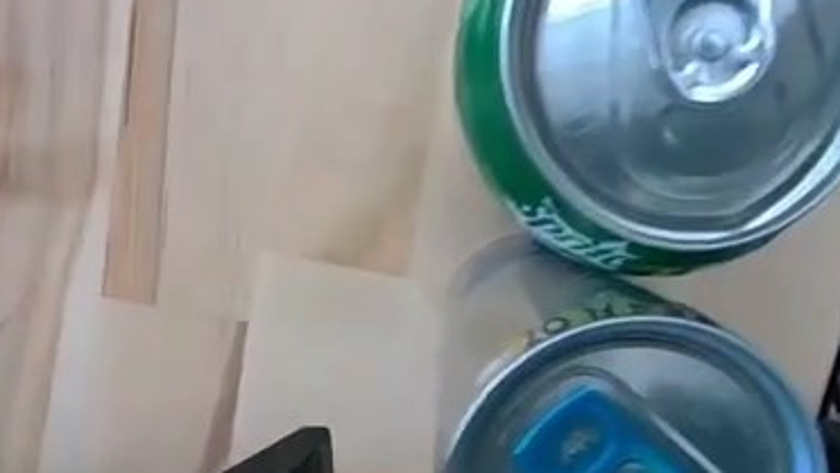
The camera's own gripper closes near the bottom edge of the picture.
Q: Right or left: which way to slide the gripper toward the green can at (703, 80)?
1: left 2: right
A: 2: right
